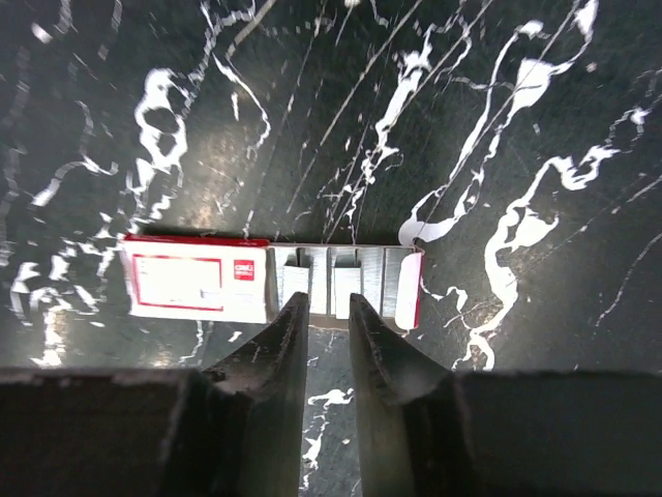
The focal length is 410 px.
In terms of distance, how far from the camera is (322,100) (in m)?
0.173

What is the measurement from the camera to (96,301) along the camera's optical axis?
216 mm

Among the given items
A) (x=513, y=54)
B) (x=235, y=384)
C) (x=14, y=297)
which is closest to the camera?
(x=235, y=384)

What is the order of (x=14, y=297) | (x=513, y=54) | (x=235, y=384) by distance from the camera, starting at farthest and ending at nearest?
(x=14, y=297) > (x=513, y=54) > (x=235, y=384)

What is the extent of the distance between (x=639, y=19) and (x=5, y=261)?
0.313 m

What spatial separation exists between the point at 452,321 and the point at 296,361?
12.9 cm

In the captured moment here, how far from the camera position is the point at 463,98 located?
0.549 feet

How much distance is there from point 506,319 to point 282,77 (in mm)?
152

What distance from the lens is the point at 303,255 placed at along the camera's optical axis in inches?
7.59

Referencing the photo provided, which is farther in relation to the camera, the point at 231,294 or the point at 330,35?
the point at 231,294

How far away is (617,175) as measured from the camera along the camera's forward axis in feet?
0.559

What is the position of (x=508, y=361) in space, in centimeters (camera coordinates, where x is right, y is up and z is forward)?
(8.7, -5.5, 20.2)

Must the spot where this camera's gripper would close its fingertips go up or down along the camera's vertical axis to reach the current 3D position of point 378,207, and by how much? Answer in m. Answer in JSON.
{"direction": "up", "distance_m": 0.040}

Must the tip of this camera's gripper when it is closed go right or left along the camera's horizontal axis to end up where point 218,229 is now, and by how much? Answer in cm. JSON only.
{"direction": "left", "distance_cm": 5.5}

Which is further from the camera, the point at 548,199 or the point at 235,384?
the point at 548,199

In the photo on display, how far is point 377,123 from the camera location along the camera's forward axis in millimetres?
174

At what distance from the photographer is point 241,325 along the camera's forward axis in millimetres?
211

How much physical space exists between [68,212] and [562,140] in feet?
0.764

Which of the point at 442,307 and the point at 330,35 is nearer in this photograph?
the point at 330,35

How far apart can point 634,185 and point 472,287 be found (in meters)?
0.080

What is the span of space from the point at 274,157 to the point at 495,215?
0.337 feet

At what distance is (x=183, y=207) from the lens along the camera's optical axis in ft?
0.638

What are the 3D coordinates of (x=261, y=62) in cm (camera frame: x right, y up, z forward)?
(-3.1, 8.1, 17.1)

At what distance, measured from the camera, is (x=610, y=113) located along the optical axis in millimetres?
163

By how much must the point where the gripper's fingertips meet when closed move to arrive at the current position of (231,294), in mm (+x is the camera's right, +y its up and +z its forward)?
(-47, 0, 42)

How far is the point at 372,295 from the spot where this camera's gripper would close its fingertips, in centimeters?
5.2

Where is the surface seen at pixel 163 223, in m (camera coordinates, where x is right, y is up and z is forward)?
(-0.084, 0.015, 0.198)
